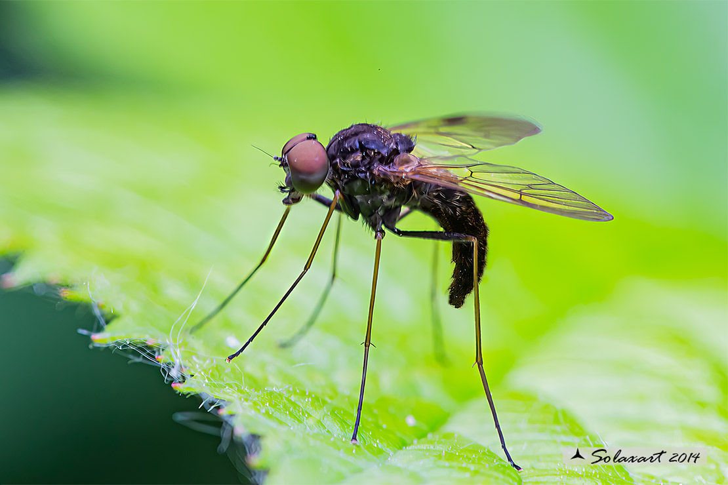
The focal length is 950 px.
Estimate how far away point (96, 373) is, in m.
0.023
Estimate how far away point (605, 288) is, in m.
0.025
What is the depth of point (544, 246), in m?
0.026
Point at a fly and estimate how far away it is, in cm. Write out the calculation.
Pixel: (410, 187)
Edge pixels: (192, 330), (608, 213)
Size in pixels = sqrt((608 - 192)^2 + (330 - 213)^2) = 432 px
Physical size: about 1.1 cm
Depth = focal length * physical size / size in pixels = 950 * 1.1 / 432 = 2.4 cm
